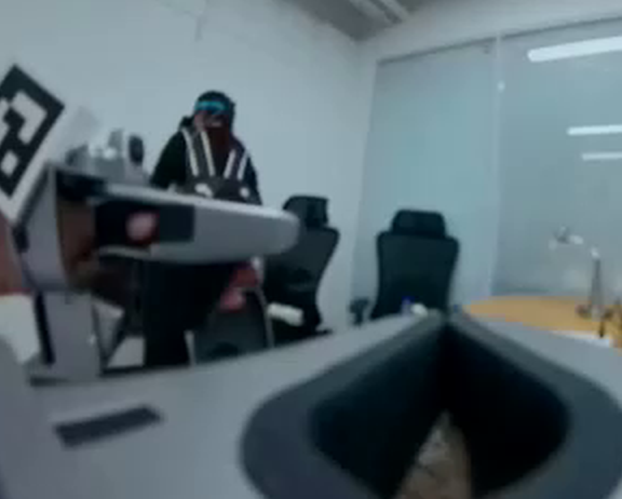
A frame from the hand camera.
Input: The spot at pixel (413,286) and the spot at pixel (528,217): which of them is farther from the lens?
Output: The spot at pixel (413,286).
Input: what depth is the spot at pixel (493,1) at
Output: 5.2 feet.
Input: Depth-wise, the spot at pixel (502,59) or the spot at pixel (370,150): which comes first?
Output: The spot at pixel (502,59).
Input: What distance separates the spot at pixel (528,217) from the spot at pixel (502,59)?
Output: 3.5 feet.
Input: Let me know the depth of the spot at pixel (538,247).
Output: 4.9 feet.
Input: what is distance of the spot at pixel (288,258) to the camera
Output: 6.9 feet.
Input: If you measured straight from the spot at pixel (370,150) to the spot at pixel (413,286) with a ruler, what would you get?
Output: 3.9 feet.
